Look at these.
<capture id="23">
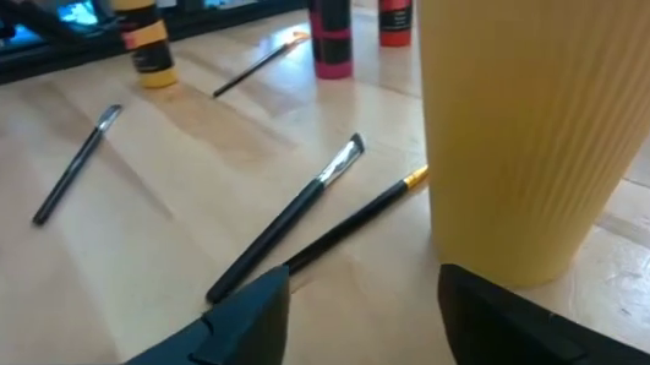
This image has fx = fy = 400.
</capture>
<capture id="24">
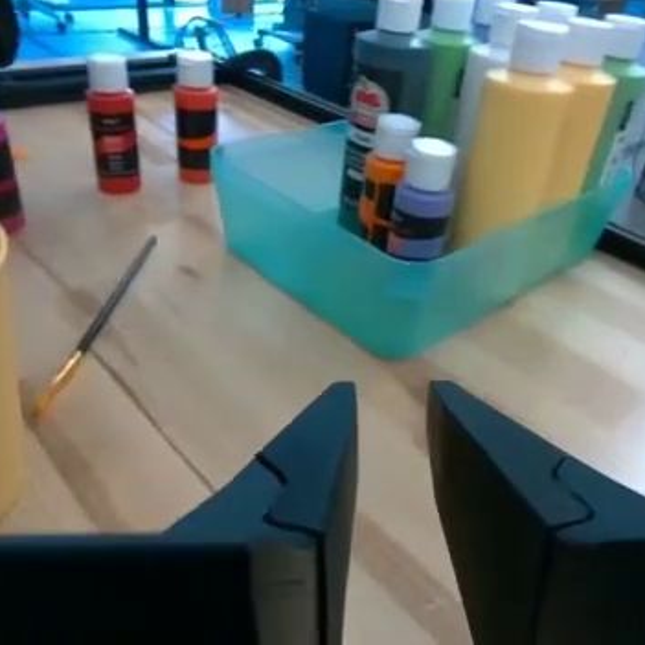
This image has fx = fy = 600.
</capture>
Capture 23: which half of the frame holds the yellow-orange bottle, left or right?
left
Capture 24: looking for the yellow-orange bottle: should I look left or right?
right
